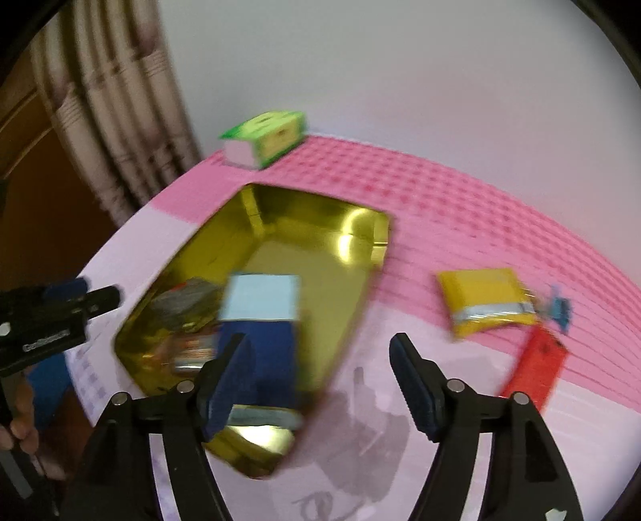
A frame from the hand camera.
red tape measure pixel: no red tape measure in view
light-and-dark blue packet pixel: (261, 333)
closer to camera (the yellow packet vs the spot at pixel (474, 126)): the yellow packet
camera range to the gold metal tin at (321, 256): 25.1 cm
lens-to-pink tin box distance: not in view
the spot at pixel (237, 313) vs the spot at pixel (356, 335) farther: the spot at pixel (356, 335)
